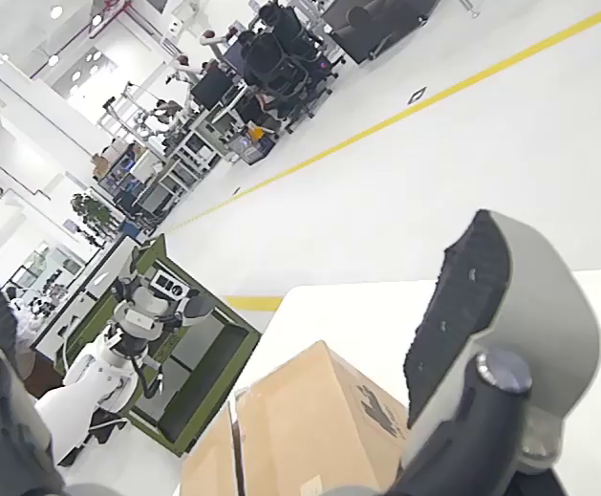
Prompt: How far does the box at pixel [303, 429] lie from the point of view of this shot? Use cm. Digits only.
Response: 42.0

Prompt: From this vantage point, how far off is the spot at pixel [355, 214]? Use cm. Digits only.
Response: 252.5

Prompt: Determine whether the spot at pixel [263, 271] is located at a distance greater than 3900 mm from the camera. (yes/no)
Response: no

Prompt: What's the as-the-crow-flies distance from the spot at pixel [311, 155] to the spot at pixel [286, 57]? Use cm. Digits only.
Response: 144.9

